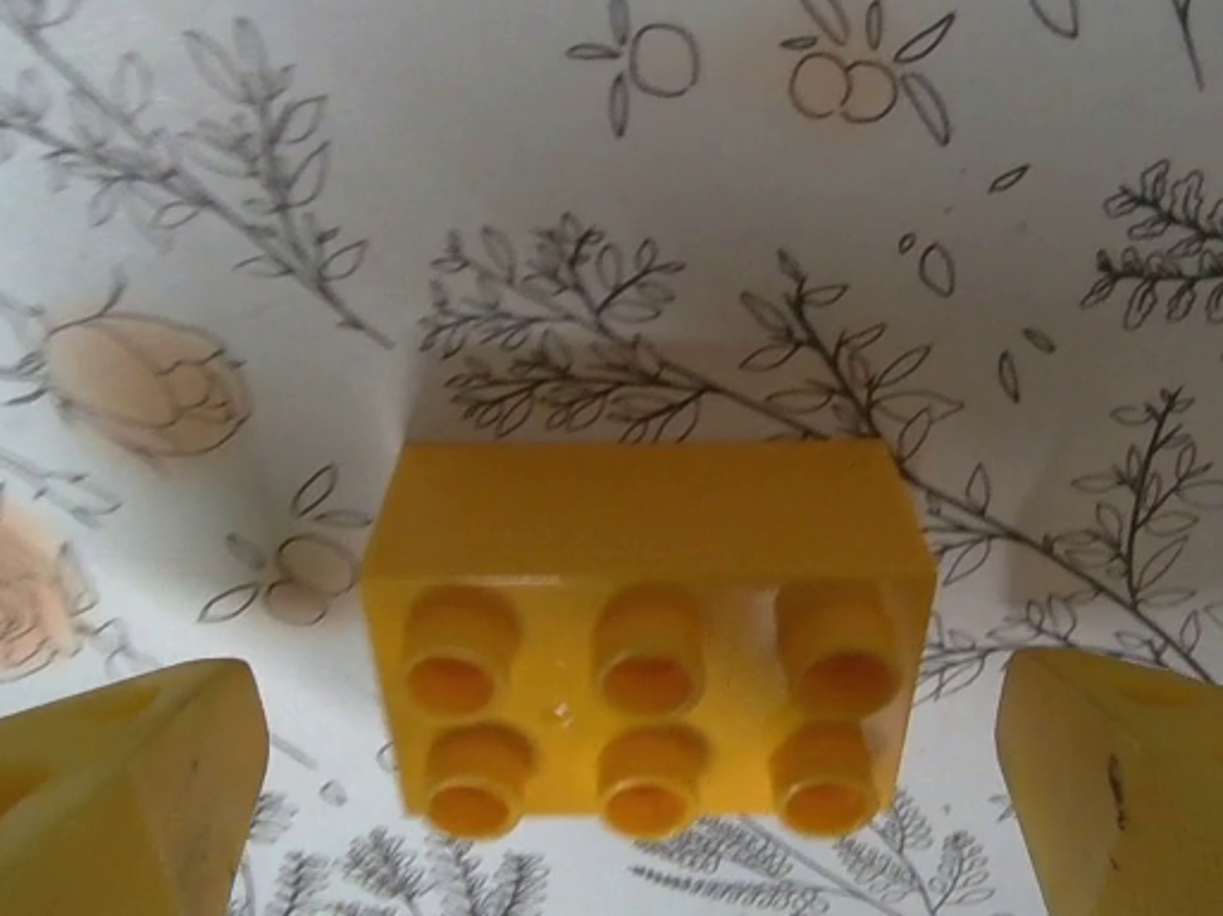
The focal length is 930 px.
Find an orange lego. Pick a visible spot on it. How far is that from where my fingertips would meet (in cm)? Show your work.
Where the fingertips would meet: pixel (631, 697), depth ≈ 9.3 cm
Orange lego: pixel (647, 640), depth ≈ 7.5 cm
Forward = object depth − fingertip depth = 7.5 − 9.3 = -1.8 cm
Right of the fingertips ≈ 0.1 cm
Down from the fingertips ≈ -1.2 cm
Distance = √(forward² + right² + down²) = √((-1.8)² + 0.1² + (-1.2)²) = 2.2 cm
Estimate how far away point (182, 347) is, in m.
0.087
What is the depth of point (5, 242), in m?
0.082
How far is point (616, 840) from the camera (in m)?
0.123
